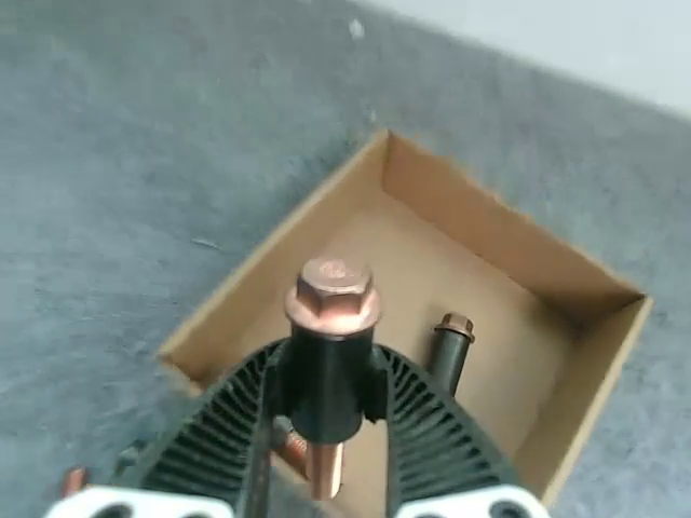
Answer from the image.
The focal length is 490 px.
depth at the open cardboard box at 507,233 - 9.8 inches
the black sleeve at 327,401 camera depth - 4.4 inches
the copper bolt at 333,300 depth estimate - 3.8 inches
